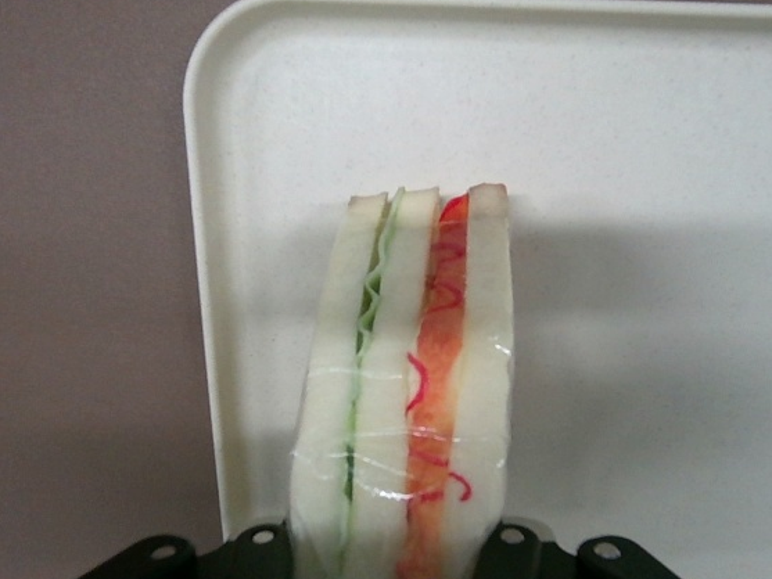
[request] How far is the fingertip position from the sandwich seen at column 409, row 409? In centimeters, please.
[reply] Close to 6.2 cm.
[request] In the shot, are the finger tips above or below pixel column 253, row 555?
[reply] The finger tips appear above pixel column 253, row 555 in the shot.
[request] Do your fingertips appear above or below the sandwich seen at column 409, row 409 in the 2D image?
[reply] In the 2D image, the fingertips are below the sandwich seen at column 409, row 409.
